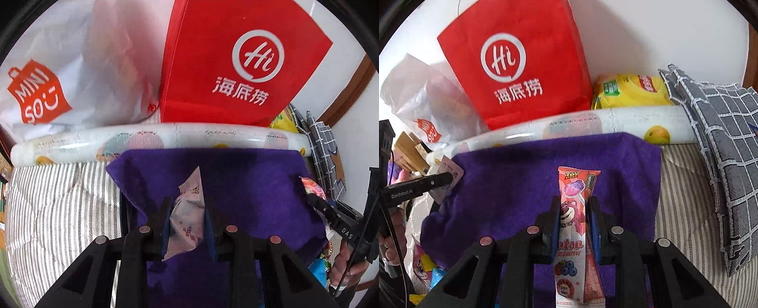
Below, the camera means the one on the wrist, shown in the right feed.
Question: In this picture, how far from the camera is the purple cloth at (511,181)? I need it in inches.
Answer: I'd estimate 8.5 inches.

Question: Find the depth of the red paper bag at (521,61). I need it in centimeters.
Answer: About 18.8 centimeters.

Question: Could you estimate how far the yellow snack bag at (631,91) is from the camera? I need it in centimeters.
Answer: Estimated at 23.0 centimeters.

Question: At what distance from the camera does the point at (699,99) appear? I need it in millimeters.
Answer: Close to 133 millimeters.

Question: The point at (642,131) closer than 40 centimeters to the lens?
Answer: yes

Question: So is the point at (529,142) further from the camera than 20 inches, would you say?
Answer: no

